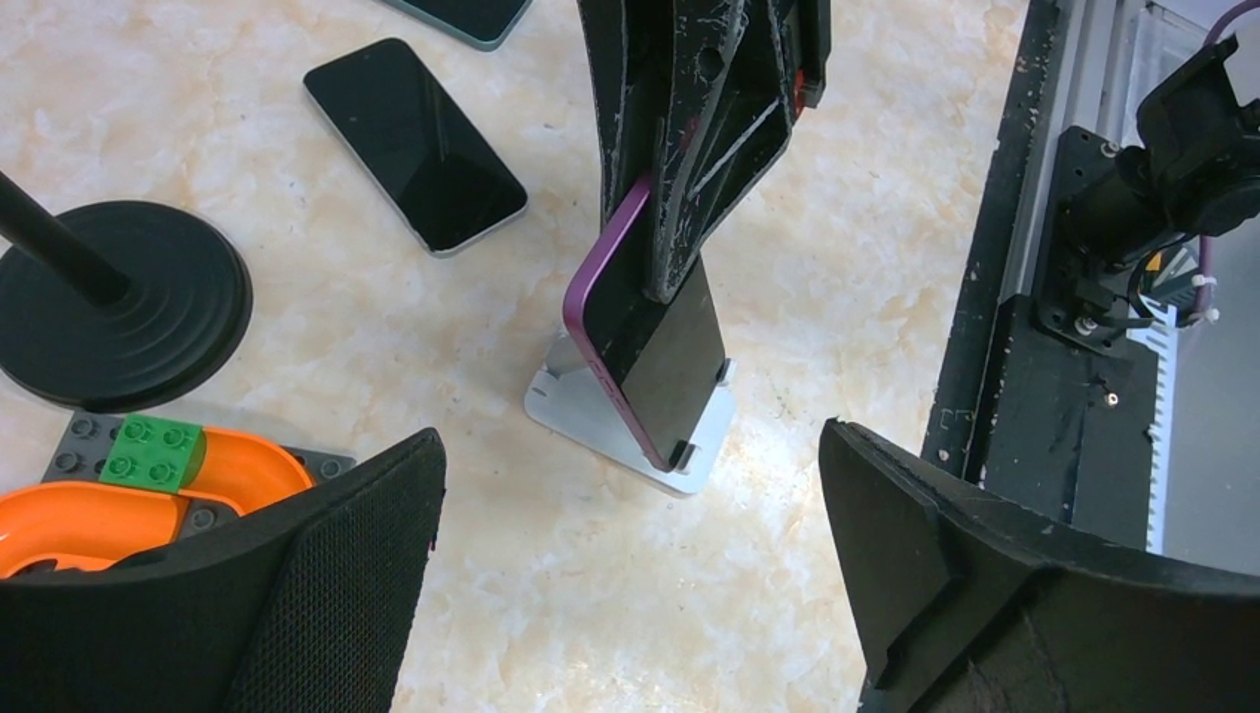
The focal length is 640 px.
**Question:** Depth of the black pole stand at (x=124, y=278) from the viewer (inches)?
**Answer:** 12.2 in from the camera.

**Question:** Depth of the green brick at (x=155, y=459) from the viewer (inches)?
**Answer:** 11.1 in from the camera.

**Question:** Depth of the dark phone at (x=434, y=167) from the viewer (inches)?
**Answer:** 15.2 in from the camera.

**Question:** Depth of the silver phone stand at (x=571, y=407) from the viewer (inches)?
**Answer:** 14.1 in from the camera.

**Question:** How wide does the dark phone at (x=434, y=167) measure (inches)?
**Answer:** Looks like 2.7 in.

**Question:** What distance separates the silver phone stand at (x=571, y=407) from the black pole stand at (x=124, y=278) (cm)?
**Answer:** My estimate is 22.9 cm.

